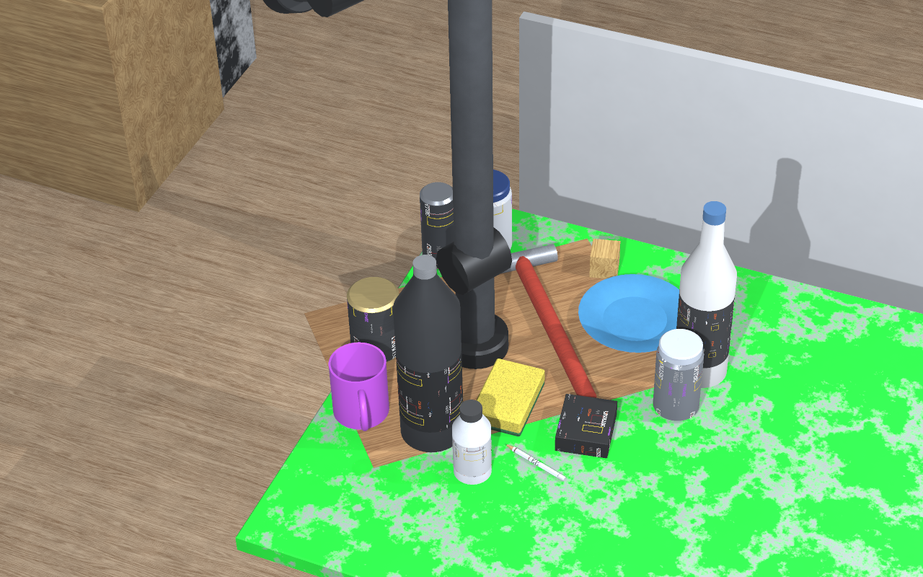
camera-to-can @ column 436, row 217 distance: 9.1 feet
the pencil @ column 536, row 463 → the bottle @ column 471, row 444 length: 0.4 feet
the bottle @ column 471, row 444 camera depth: 8.2 feet
distance from camera to the mug @ column 359, row 385: 8.4 feet
which nearer the spot at pixel column 705, row 150 or the pencil @ column 536, row 463: the pencil @ column 536, row 463
